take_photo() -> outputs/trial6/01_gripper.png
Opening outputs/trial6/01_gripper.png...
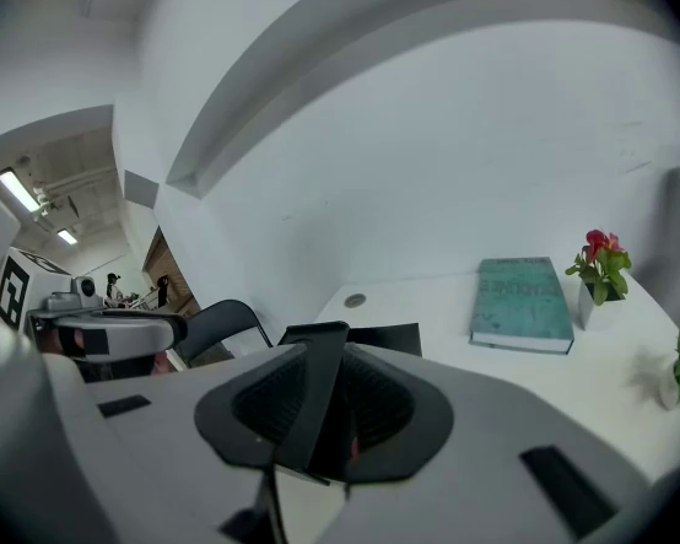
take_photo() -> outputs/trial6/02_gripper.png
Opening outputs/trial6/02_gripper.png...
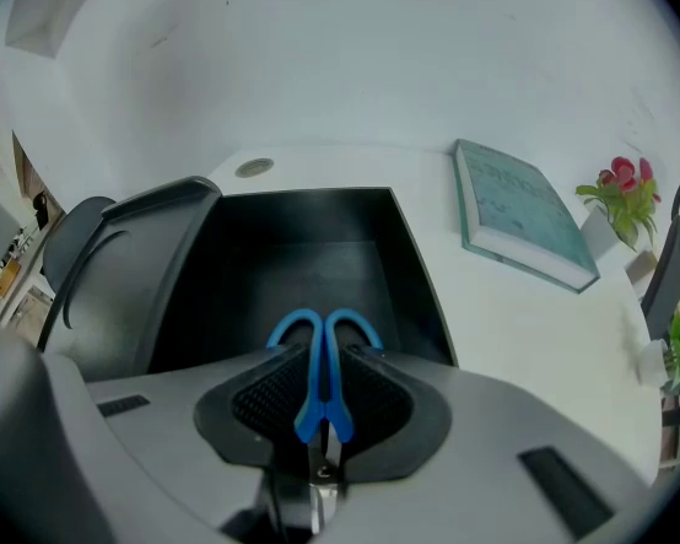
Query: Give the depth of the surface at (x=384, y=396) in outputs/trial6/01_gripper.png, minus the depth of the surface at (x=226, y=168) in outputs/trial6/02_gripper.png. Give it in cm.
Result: -19 centimetres
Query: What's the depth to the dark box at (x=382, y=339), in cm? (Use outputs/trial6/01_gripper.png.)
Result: Approx. 31 centimetres
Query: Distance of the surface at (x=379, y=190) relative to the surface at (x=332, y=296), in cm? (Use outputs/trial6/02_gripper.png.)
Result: Approx. 8 centimetres
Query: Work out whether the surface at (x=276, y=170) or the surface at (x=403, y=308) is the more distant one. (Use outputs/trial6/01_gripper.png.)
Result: The surface at (x=276, y=170)
